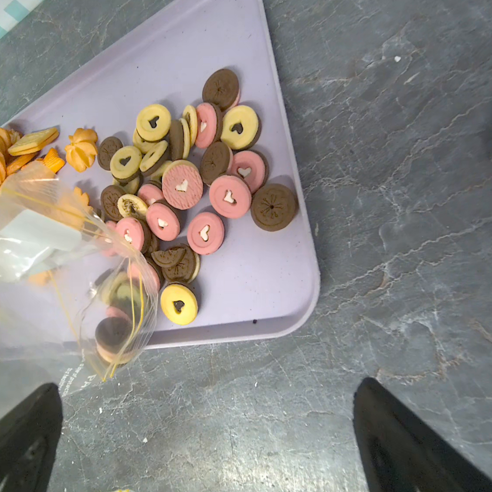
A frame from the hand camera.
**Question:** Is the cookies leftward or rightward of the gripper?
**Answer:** Left, judging by the image.

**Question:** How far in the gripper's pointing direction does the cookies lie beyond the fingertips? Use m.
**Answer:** 0.155 m ahead.

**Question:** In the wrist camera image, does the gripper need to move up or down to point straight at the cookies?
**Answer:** Up, in the image.

